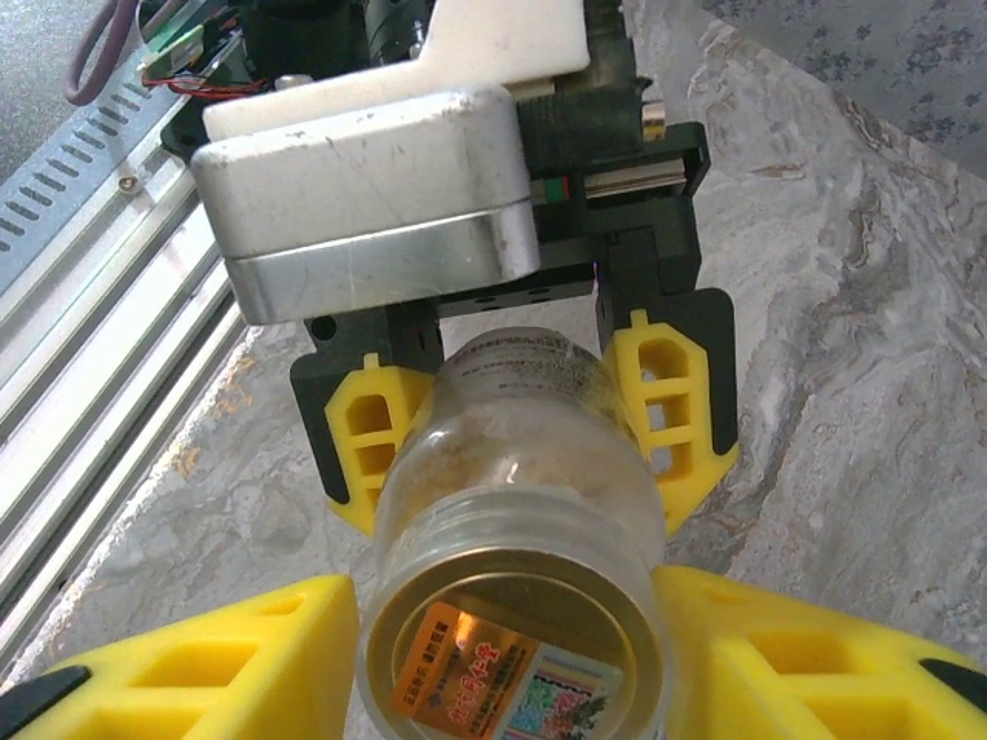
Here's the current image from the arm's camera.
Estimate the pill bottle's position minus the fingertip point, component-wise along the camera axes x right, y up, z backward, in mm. 1, 5, 20
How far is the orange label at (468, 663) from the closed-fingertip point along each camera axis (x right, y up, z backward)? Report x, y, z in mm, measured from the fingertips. -5, -1, 18
